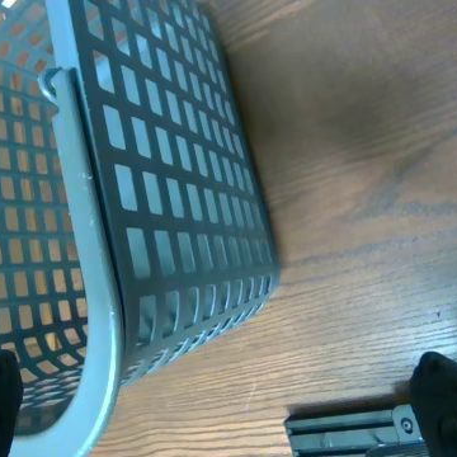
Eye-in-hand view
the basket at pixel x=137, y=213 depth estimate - 8 inches.
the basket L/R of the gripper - Left.
